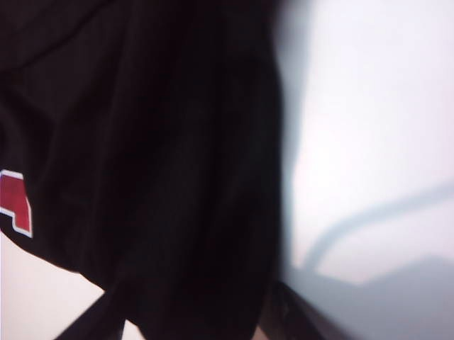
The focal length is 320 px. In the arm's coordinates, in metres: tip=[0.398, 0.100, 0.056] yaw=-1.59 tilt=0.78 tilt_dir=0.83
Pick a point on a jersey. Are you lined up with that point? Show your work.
Jersey: pixel (140, 104)
Going straight down, the gripper lands at: (235, 276)
Gap right in the image ≈ -0.032 m
Gap up in the image ≈ 0.058 m
Image right, in the arm's axes = (cos(yaw), sin(yaw)) = (cos(-1.59), sin(-1.59)) = (-0.019, -1.000)
Image up, in the arm's axes = (-sin(yaw), cos(yaw)) = (1.000, -0.019)
Move = gap right · image right + gap up · image up = -0.032 · (-0.019, -1.000) + 0.058 · (1.000, -0.019) = (0.059, 0.031) m
New position = tip + move = (0.398, 0.100) + (0.059, 0.031) = (0.457, 0.131) m
Distance to move = √(0.059² + 0.031²) = 0.067 m
Lined up (within 0.02 m)? 0.067 ≥ 0.02, so no
